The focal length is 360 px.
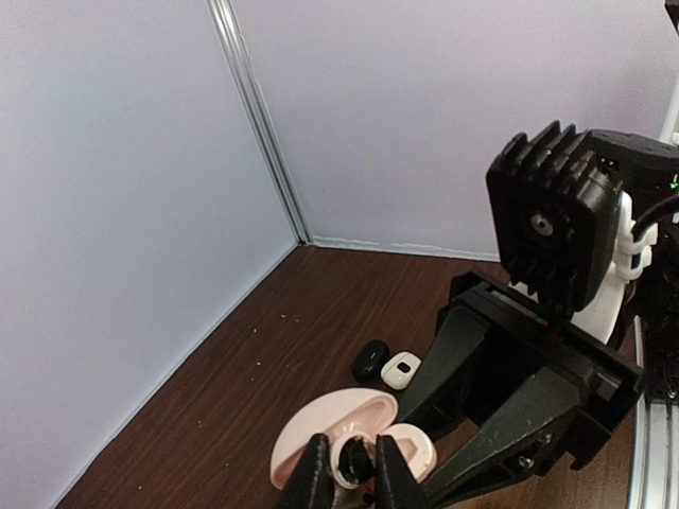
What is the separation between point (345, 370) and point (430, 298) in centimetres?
18.4

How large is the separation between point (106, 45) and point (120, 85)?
8.2 cm

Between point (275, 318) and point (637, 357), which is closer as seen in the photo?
point (637, 357)

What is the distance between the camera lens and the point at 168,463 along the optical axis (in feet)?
1.376

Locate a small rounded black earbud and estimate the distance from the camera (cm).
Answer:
(370,360), 47.2 cm

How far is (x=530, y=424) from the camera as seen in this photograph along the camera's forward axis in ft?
0.326

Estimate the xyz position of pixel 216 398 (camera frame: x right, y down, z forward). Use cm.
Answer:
(-20.8, 21.0, 51.1)

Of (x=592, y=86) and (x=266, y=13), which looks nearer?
(x=592, y=86)

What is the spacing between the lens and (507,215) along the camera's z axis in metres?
0.095

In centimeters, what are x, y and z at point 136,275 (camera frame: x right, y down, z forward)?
(-36.8, 1.8, 54.5)

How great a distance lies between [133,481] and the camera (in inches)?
15.66

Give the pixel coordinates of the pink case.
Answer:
(324, 427)

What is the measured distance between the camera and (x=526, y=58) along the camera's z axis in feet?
1.397

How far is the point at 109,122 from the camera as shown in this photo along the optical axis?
0.472 meters

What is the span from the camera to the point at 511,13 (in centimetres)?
39.5

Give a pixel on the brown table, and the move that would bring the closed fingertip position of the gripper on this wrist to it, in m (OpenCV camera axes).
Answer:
(245, 371), offset (-0.168, 0.120, 0.452)

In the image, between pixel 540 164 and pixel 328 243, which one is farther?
pixel 328 243

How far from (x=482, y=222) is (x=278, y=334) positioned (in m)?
0.424

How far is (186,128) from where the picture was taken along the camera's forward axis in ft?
1.970

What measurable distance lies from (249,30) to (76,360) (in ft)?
2.327
